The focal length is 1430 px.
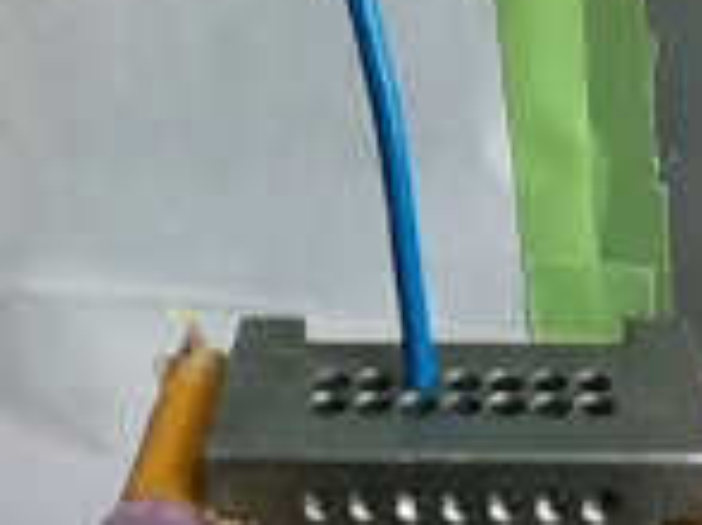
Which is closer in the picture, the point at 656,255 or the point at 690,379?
the point at 690,379

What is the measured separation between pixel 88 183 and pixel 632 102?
197 millimetres

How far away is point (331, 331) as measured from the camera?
46.9cm

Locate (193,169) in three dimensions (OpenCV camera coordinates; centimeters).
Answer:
(-5.0, -3.0, 46.2)

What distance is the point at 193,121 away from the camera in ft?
1.478

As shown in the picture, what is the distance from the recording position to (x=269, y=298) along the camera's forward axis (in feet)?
1.556

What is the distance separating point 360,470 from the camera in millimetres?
119

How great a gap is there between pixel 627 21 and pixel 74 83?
18.7 cm

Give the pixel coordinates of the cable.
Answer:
(360, 16)

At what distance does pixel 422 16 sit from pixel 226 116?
0.271 feet

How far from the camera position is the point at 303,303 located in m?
0.468

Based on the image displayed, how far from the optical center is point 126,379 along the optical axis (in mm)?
532

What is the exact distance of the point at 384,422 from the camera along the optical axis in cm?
12.3

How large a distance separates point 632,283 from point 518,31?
0.271 feet

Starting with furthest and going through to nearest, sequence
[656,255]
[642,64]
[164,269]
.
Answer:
[164,269]
[656,255]
[642,64]

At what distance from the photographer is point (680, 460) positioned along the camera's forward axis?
11.7 cm

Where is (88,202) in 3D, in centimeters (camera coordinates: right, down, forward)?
(-8.9, -2.0, 49.3)

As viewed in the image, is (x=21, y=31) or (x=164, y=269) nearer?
(x=21, y=31)
